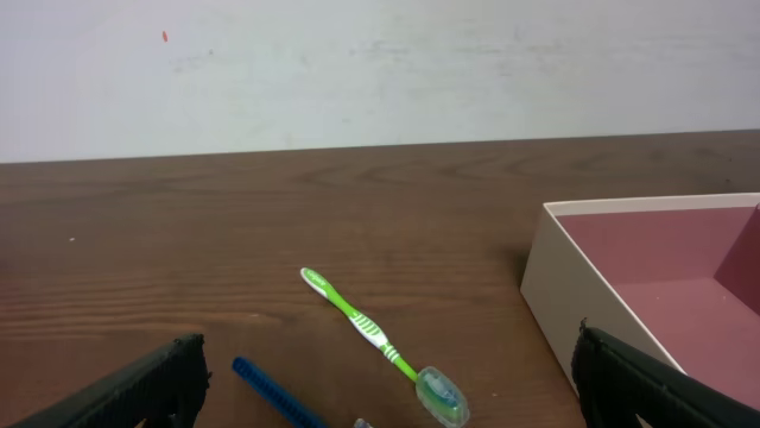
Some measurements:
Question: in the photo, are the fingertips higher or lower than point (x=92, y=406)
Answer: Higher

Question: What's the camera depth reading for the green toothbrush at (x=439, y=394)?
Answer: ~23.7 cm

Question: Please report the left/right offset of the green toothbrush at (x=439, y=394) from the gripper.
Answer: 3.6 cm to the right

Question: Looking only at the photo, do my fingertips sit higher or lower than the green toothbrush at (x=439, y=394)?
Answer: Higher

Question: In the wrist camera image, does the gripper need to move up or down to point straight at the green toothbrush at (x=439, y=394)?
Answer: Down

